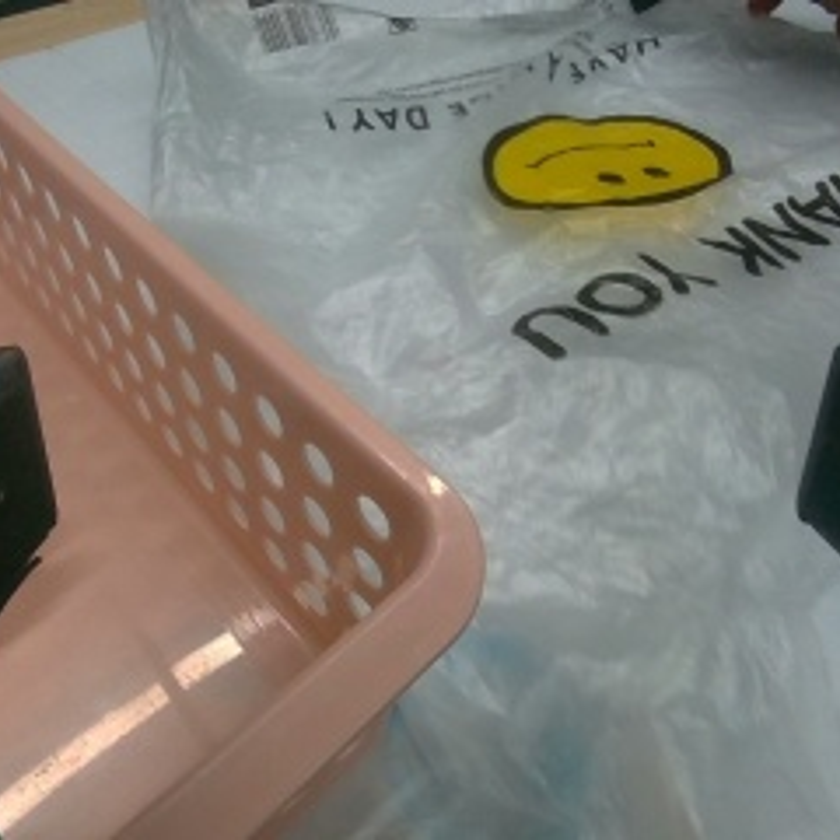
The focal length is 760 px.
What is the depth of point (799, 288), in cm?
28.6
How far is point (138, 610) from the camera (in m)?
0.188
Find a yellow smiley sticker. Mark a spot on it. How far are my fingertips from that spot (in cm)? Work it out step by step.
Where the fingertips would meet: at (422, 387), depth ≈ 10.8 cm
Yellow smiley sticker: at (614, 162), depth ≈ 33.9 cm
Ahead = object depth - fingertip depth = 33.9 - 10.8 = 23.1 cm
Right of the fingertips ≈ 9.6 cm
Down from the fingertips ≈ -11.1 cm
Straight-line distance = √(ahead² + right² + down²) = √(23.1² + 9.6² + (-11.1)²) = 27.4 cm
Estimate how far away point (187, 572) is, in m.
0.196
